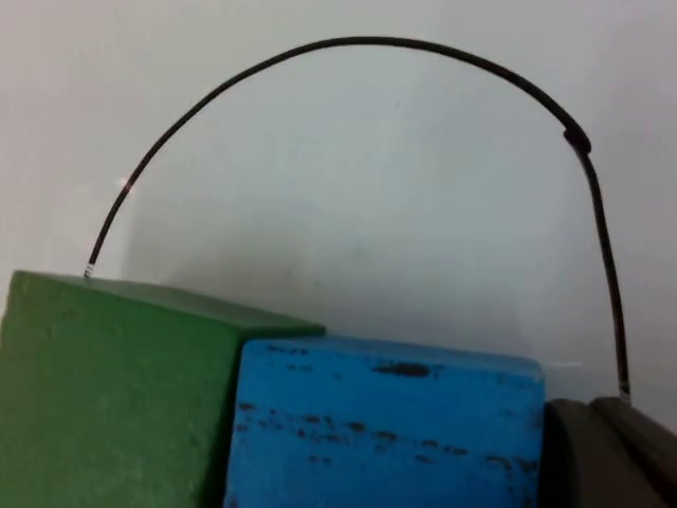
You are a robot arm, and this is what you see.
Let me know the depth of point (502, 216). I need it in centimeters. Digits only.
16.3

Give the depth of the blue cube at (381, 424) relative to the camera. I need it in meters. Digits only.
0.111

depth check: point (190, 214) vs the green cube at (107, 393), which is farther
point (190, 214)

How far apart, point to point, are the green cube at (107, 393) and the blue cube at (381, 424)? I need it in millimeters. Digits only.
56

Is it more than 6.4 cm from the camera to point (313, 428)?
yes

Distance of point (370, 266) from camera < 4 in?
no

